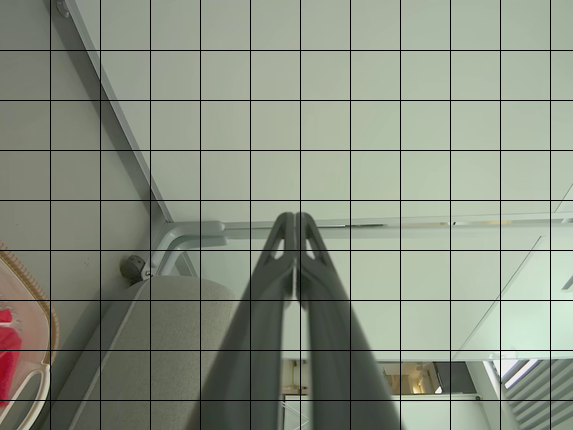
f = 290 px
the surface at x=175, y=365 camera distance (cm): 55.4
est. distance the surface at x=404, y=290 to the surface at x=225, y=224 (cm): 69.4
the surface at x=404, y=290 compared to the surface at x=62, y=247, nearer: surface at x=62, y=247
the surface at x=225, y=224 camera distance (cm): 89.5
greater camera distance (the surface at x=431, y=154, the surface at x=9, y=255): surface at x=431, y=154
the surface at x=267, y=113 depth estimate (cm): 65.4
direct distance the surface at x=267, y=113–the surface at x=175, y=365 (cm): 54.8
